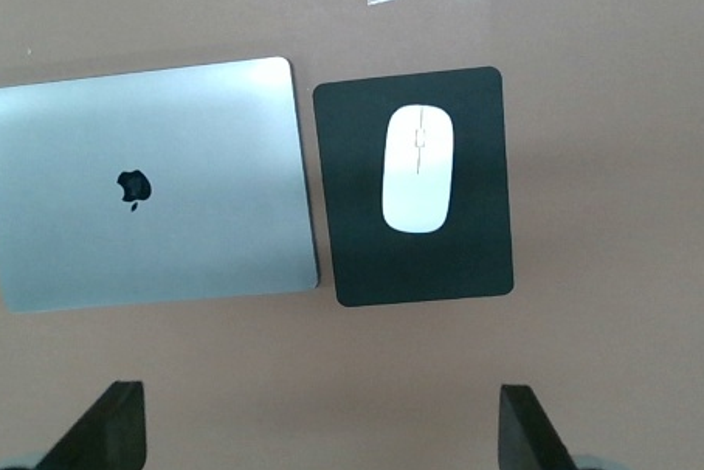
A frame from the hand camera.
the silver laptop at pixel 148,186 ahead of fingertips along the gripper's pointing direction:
38 cm.
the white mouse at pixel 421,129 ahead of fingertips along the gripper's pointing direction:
36 cm.
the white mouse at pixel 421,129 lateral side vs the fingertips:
Right.
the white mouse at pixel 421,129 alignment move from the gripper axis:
Right by 6 cm, up by 7 cm.
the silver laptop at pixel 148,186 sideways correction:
Left by 18 cm.
